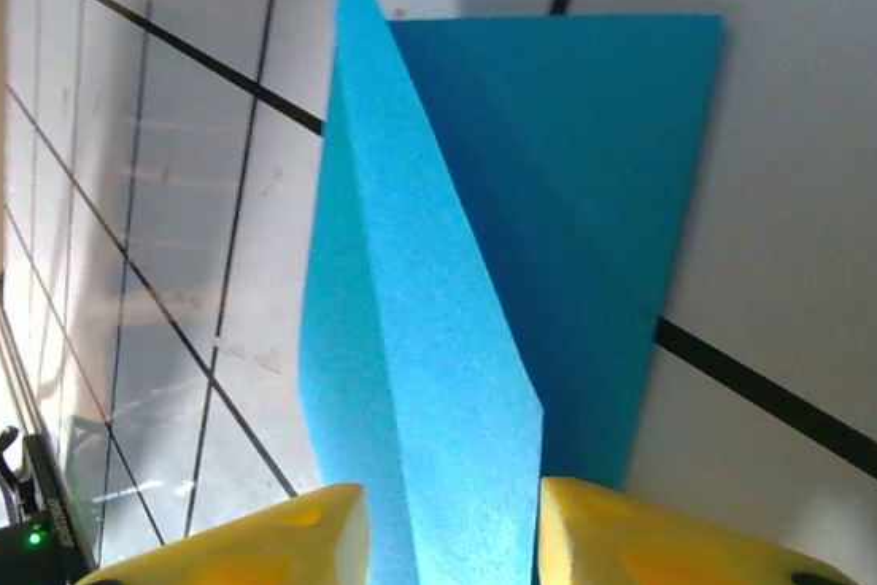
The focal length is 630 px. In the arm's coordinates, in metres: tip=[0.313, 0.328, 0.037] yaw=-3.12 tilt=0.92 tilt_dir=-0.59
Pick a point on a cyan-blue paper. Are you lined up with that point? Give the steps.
Cyan-blue paper: at (510, 156)
Spot straight below the gripper: (530, 484)
Offset right in the image ≈ -0.003 m
Offset up in the image ≈ 0.056 m
Image right, in the arm's axes = (cos(yaw), sin(yaw)) = (cos(-3.12), sin(-3.12)) = (-1.000, -0.022)
Image up, in the arm's axes = (-sin(yaw), cos(yaw)) = (0.022, -1.000)
Move = offset right × image right + offset up × image up = -0.003 × (-1.000, -0.022) + 0.056 × (0.022, -1.000) = (0.004, -0.056) m
New position = tip + move = (0.313, 0.328) + (0.004, -0.056) = (0.317, 0.272) m
Length of the move = √(0.004² + (-0.056)²) = 0.056 m
Lined up (within 0.02 m)? 0.056 ≥ 0.02, so no
